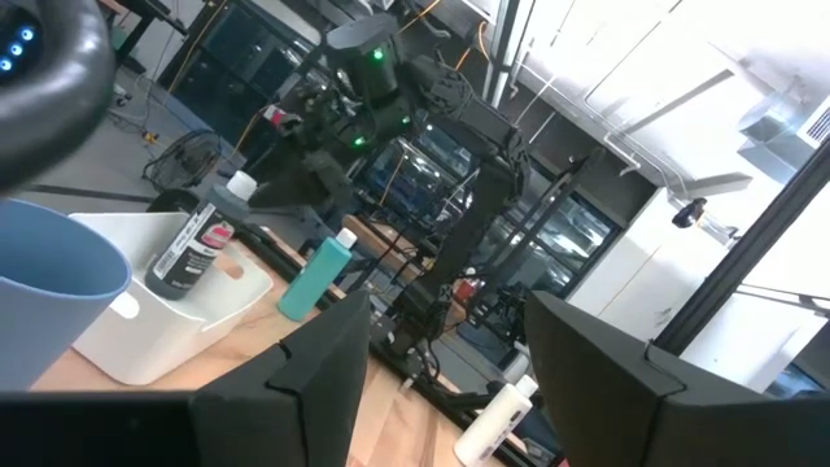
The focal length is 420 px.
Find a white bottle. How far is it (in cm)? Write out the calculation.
Pixel: (509, 407)
Opposite edges: (484, 410), (510, 432)
Span in the image = √((510 − 484)² + (432 − 410)²) = 34 px
Physical span ≈ 5.0 cm
Depth = focal length × physical span / span in the image = 420 × 5.0 / 34 = 61.8 cm
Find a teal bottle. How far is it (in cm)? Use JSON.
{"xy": [332, 254], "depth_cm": 65.2}
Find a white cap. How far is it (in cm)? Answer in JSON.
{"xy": [240, 186], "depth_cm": 46.8}
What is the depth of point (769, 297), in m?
3.458
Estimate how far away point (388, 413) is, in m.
0.613
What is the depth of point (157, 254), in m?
0.472
